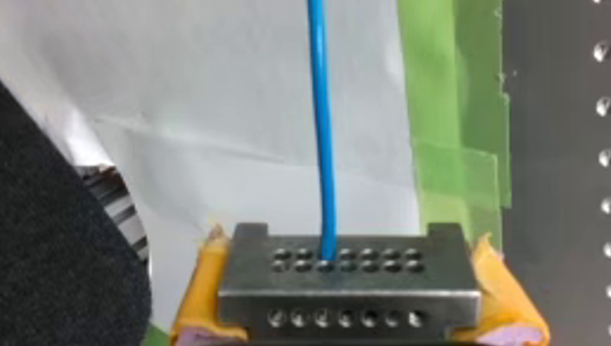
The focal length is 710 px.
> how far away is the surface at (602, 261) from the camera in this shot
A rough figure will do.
~27 cm
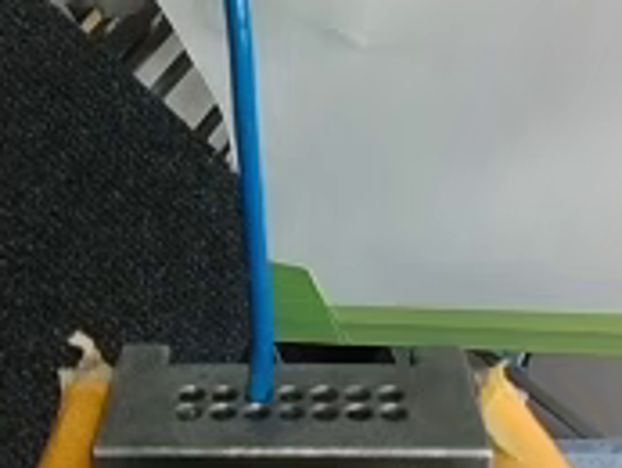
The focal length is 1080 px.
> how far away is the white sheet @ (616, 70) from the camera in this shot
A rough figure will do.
~32 cm
